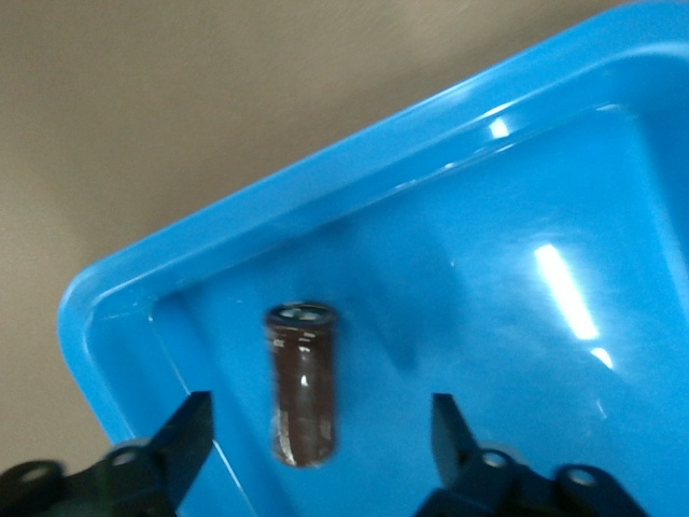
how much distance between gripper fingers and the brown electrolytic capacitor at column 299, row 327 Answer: 4.0 cm
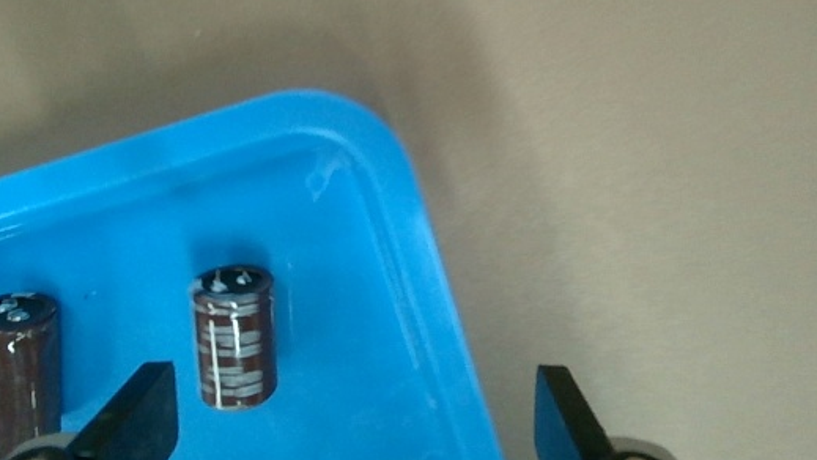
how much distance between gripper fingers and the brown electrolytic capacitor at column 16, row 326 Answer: 14.3 cm
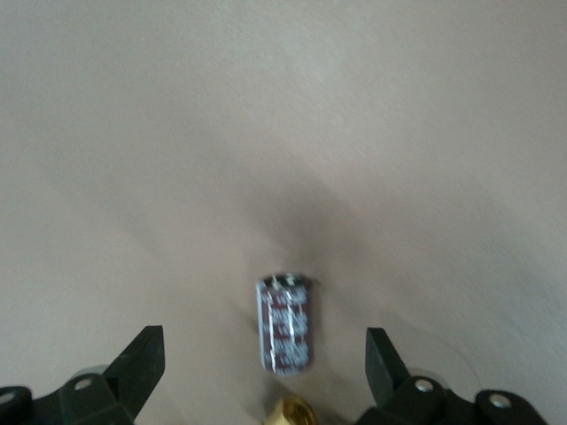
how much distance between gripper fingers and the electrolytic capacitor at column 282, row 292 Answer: 2.7 cm
